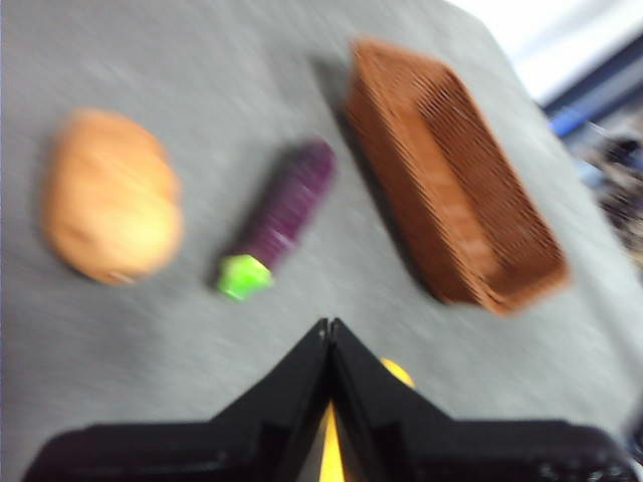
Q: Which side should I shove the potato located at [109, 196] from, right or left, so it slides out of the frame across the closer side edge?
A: Right.
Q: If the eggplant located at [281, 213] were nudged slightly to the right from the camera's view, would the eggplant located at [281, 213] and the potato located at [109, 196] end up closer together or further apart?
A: Further apart.
